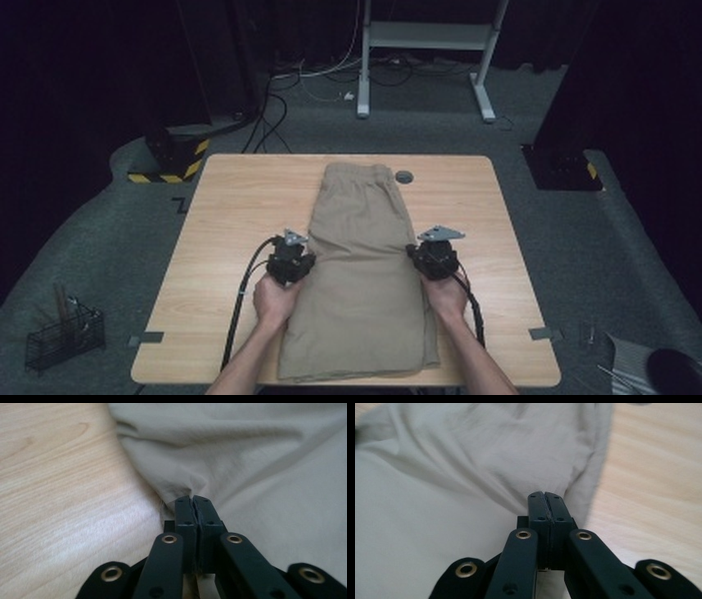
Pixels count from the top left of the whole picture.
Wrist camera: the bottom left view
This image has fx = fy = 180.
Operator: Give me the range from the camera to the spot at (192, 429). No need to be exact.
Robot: Roughly 12 centimeters from the viewpoint.
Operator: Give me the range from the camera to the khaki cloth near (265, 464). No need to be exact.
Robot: Roughly 12 centimeters from the viewpoint.
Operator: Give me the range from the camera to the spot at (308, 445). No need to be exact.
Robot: Roughly 14 centimeters from the viewpoint.
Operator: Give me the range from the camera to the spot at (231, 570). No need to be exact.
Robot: Roughly 6 centimeters from the viewpoint.
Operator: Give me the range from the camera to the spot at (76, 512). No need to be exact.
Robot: Roughly 11 centimeters from the viewpoint.
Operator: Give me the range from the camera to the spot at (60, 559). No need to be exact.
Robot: Roughly 10 centimeters from the viewpoint.
